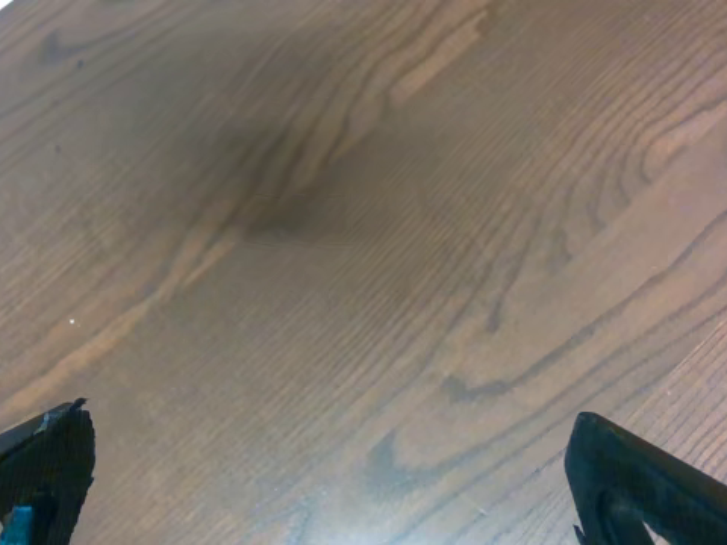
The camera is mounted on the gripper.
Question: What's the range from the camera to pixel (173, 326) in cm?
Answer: 36.2cm, roughly.

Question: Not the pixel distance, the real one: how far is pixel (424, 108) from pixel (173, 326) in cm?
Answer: Somewhere around 26.5cm.

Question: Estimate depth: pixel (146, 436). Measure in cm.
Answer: Approximately 34.1cm.

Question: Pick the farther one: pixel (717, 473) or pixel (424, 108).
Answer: Pixel (424, 108), it's more distant.

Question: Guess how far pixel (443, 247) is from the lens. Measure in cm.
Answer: Depth: 37.5cm.

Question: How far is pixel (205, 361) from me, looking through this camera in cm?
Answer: Roughly 35.5cm from the viewpoint.

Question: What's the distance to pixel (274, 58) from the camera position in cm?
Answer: That's 42.3cm.

